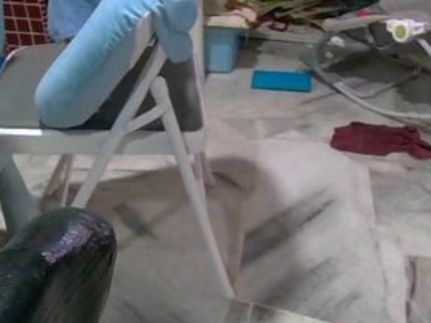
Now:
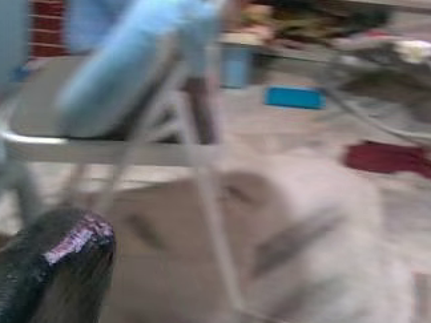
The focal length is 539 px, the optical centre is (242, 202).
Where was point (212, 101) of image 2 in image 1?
[197, 86]
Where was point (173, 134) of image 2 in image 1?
[157, 121]
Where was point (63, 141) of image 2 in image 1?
[44, 132]
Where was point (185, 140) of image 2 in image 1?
[170, 127]
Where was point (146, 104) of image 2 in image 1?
[128, 91]
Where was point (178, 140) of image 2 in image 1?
[163, 127]
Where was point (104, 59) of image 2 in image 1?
[83, 45]
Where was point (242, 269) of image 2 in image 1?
[232, 256]
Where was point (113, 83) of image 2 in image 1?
[92, 70]
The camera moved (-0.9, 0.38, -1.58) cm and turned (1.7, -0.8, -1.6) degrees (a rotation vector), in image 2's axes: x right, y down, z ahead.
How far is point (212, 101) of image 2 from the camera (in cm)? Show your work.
Same point in image 1: (197, 86)
Lens distortion: small
With the camera's turn undone = (197, 86) rotated by (-1.7, 0.8, 1.6) degrees = (208, 102)
Shift in x = 208 - 212 = -4 px, too small to triangulate
Depth ~ 99.2 cm
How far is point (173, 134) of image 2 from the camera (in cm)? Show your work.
Same point in image 1: (157, 121)
Lens distortion: small
With the camera's turn undone = (157, 121) rotated by (-1.7, 0.8, 1.6) degrees = (167, 135)
Shift in x = 167 - 173 = -6 px, too small to triangulate
Depth ~ 89.8 cm
